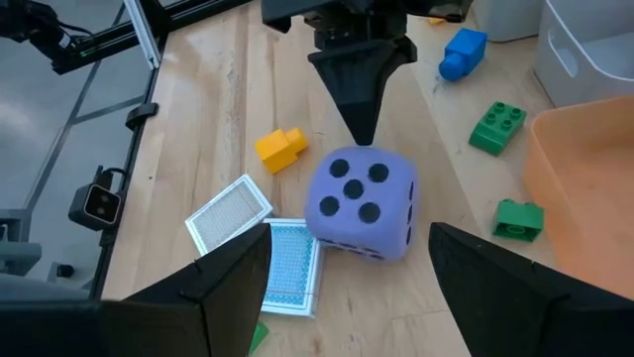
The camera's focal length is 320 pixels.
With pixel x increasing to the right, is the image centre's x minus the grey bin @ (584, 67)'s x-coordinate positive or negative?

negative

Suppose the picture is shown in a mirror. Does the grey bin @ (584, 67) then appear on the right?

no

